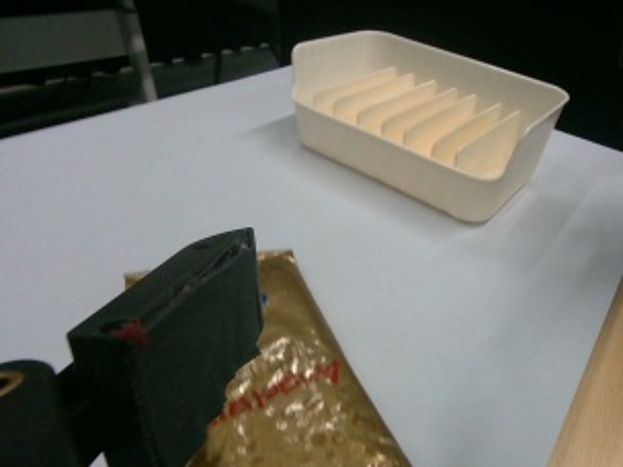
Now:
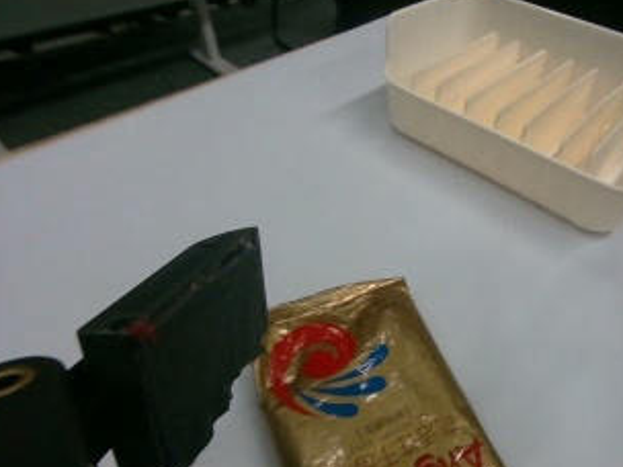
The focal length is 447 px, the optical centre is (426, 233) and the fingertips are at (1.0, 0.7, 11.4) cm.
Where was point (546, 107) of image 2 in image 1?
[425, 118]
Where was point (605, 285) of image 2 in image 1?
[476, 263]
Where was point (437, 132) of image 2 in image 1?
[336, 143]
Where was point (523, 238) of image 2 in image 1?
[408, 228]
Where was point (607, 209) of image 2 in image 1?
[475, 199]
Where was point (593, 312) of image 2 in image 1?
[464, 283]
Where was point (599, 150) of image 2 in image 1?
[465, 148]
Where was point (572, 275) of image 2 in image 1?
[450, 256]
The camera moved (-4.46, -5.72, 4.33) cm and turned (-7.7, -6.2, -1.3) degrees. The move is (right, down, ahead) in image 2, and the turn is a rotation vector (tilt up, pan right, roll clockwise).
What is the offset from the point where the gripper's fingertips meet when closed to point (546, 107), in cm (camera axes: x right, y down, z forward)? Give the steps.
Same point in image 1: (425, 118)
Lens distortion: small
With the camera's turn undone = (425, 118) rotated by (7.7, 6.2, 1.3) degrees = (478, 51)
Shift in x = 478 − 546 = -68 px
Pixels from centre = 478 − 426 = 52 px
Depth = (focal length × move right − pixels from centre × move ahead) / shift = (447 × (-4.46) − 52 × 4.33) / (-68) = (-1993.62 − 225.16) / (-68) = -2218.78 / (-68) = 32.6 cm
Right of the camera = (x − centre x) × depth / focal length = (546 − 426) × 32.6 / 447 = 8.8 cm
Down from the camera = (y − centre y) × depth / focal length = (107 − 233) × 32.6 / 447 = -9.2 cm
Offset = (right, down, depth) − fingertips = (8.8, -9.2, 32.6) − (1.0, 0.7, 11.4) = (7.8, -9.9, 21.2) cm
Between the fingers? no
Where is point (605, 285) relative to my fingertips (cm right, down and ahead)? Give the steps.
Same point in image 1: (476, 263)
Lens distortion: small
With the camera's turn undone = (476, 263) rotated by (7.7, 6.2, 1.3) degrees = (526, 204)
Shift in y = 204 − 285 = -81 px
Pixels from centre = 204 − 233 = -29 px
Depth = (focal length × move down − pixels from centre × move ahead) / shift = (447 × (-5.72) − (-29) × 4.33) / (-81) = (-2556.84 − (-125.57)) / (-81) = -2431.27 / (-81) = 30.0 cm
Right of the camera = (x − centre x) × depth / focal length = (605 − 426) × 30.0 / 447 = 12.0 cm
Down from the camera = (y − centre y) × depth / focal length = (285 − 233) × 30.0 / 447 = 3.5 cm
Offset = (right, down, depth) − fingertips = (12.0, 3.5, 30.0) − (1.0, 0.7, 11.4) = (11.0, 2.8, 18.6) cm
Between the fingers? no
